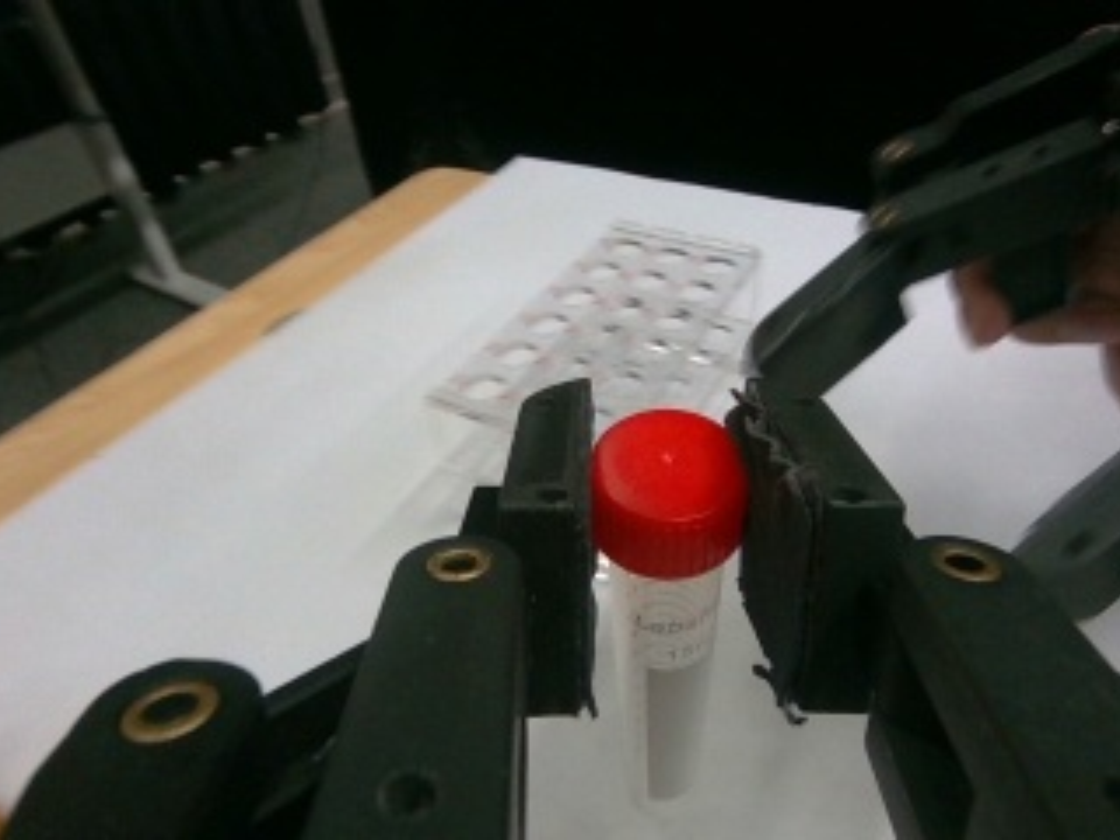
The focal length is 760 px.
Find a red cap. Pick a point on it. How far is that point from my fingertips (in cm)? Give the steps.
Where the fingertips would meet: pixel (664, 464), depth ≈ 11.2 cm
Red cap: pixel (670, 470), depth ≈ 9.4 cm
Ahead = object depth − fingertip depth = 9.4 − 11.2 = -1.8 cm
Right of the fingertips ≈ -0.1 cm
Down from the fingertips ≈ 0.0 cm
Distance = √(ahead² + right² + down²) = √((-1.8)² + (-0.1)² + 0.0²) = 1.8 cm
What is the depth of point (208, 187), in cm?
216.3
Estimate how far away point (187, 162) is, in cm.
211.8
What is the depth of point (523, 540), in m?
0.08
